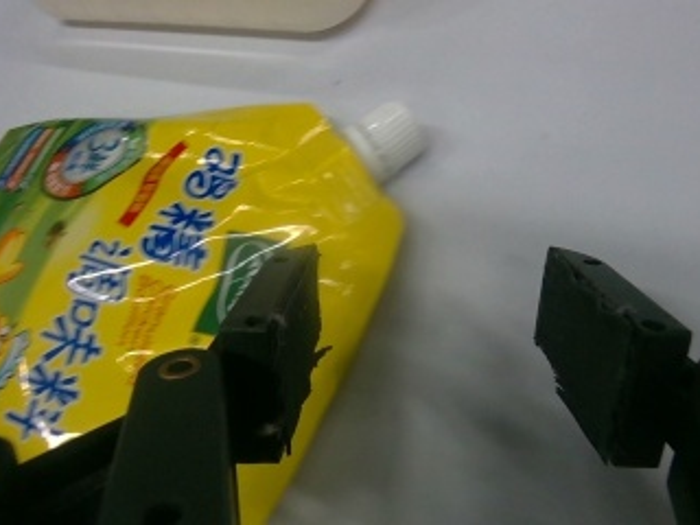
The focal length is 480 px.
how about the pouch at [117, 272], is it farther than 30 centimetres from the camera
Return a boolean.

false

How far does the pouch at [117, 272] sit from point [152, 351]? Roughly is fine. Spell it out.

three centimetres

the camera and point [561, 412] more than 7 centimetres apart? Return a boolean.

true

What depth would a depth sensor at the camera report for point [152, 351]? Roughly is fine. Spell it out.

fifteen centimetres

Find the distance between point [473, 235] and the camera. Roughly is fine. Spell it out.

fifteen centimetres

